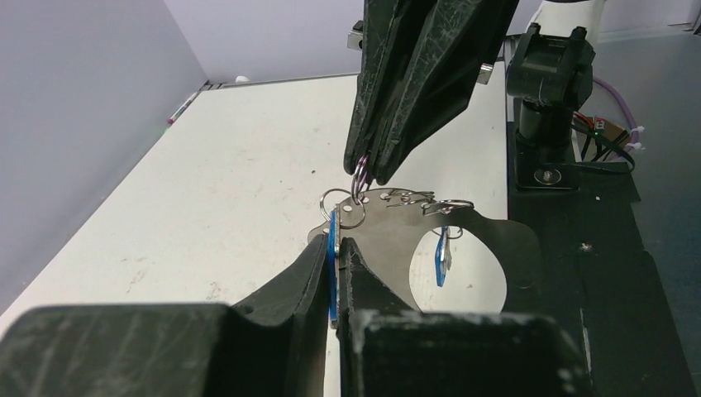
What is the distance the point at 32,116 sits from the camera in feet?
1.958

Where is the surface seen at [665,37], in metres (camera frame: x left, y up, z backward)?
(-0.525, 0.274, -0.587)

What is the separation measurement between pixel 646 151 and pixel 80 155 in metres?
0.917

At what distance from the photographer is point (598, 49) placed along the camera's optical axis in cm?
60.9

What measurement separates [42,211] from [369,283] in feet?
2.480

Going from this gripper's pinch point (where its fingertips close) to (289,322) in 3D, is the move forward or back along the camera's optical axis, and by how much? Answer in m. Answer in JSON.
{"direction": "back", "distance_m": 0.088}

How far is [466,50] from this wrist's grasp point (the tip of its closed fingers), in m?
0.105

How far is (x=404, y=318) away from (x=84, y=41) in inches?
34.29

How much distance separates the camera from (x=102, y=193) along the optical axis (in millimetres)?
708

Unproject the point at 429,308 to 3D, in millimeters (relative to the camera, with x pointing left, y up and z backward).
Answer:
(-86, -112, -381)

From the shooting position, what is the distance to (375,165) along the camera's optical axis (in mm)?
147

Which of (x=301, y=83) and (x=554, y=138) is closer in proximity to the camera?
(x=554, y=138)

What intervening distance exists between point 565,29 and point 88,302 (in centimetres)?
70.4

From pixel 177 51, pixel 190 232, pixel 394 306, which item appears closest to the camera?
pixel 394 306

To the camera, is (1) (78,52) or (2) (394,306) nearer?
(2) (394,306)

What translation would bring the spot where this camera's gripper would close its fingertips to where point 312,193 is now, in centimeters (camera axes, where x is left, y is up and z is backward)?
(4.9, 3.1, -39.5)

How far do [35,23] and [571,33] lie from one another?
0.801 metres

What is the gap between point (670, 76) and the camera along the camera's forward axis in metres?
0.523

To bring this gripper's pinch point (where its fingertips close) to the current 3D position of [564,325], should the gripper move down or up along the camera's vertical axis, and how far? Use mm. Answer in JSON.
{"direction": "down", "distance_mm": 98}

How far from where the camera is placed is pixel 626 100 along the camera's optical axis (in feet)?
1.679

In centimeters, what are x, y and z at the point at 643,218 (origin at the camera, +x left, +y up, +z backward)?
(-32.2, -1.7, -38.6)

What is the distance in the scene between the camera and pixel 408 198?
155 mm

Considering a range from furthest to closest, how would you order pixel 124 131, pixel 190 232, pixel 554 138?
pixel 124 131 > pixel 190 232 > pixel 554 138

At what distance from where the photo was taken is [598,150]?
464 mm

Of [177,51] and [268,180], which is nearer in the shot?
[268,180]

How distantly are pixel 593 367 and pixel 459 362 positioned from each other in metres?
0.365

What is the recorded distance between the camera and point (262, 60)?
34.58 inches
